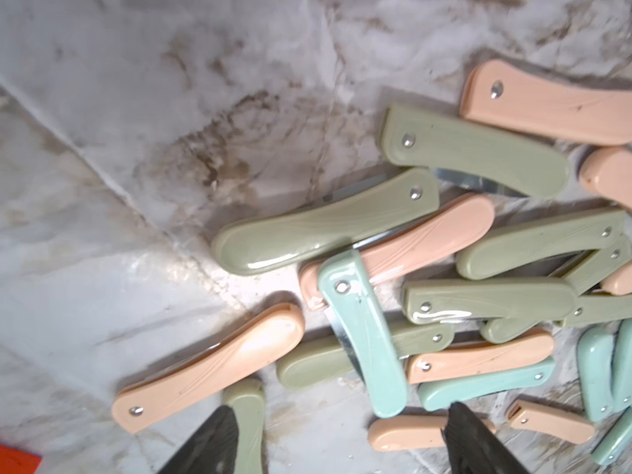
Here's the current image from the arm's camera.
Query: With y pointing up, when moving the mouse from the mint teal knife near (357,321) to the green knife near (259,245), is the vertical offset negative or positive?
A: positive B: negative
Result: A
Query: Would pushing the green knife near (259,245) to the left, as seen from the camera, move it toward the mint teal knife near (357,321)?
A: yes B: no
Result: B
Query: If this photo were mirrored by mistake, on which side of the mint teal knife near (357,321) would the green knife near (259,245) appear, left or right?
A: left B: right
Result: B
